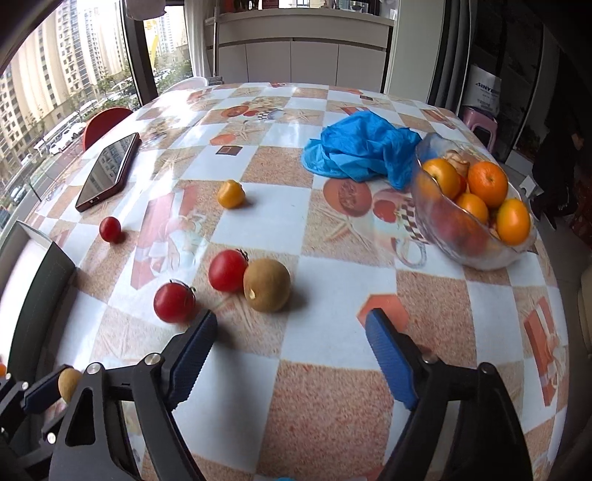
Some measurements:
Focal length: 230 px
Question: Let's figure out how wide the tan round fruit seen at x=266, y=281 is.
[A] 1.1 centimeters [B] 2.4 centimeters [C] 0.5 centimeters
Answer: B

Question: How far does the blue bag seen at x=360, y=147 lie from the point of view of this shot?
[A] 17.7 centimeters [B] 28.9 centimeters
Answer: A

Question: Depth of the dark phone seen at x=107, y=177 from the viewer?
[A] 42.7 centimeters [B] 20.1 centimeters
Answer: B

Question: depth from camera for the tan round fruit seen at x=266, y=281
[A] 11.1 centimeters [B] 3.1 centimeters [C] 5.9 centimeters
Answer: A

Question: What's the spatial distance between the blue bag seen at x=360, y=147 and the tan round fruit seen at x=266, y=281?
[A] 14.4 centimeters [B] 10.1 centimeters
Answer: A

